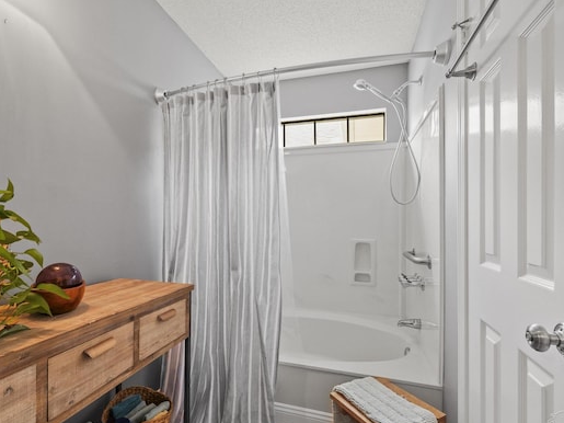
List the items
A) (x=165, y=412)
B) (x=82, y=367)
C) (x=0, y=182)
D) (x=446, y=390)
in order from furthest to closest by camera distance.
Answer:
(x=446, y=390) > (x=165, y=412) > (x=0, y=182) > (x=82, y=367)

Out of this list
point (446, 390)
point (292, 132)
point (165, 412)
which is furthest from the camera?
point (292, 132)

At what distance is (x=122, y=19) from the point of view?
160 cm

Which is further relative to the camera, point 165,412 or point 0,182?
point 165,412

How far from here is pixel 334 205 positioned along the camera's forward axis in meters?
2.79

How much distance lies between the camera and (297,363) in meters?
1.80

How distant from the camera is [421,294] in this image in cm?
209

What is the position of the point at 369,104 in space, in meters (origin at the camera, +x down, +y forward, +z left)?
(-0.98, 2.95, -0.79)

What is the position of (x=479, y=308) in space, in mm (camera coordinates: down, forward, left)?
(345, 1169, -695)

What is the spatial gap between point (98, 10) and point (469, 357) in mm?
2215

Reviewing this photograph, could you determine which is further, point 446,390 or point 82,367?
point 446,390

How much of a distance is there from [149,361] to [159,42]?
5.92 feet

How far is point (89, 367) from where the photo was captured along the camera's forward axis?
854mm

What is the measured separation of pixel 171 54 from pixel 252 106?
82 centimetres

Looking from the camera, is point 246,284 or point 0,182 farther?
point 246,284

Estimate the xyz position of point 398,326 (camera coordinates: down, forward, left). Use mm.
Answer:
(816, 2298, -817)

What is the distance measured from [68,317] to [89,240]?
59cm

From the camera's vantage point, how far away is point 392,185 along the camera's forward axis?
2703 mm

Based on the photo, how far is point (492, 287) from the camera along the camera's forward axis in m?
1.06

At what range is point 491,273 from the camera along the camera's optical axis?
1070 millimetres

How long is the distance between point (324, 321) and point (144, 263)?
1.58 m

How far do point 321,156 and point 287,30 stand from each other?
1.05 meters

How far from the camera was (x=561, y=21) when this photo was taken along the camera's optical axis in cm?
71
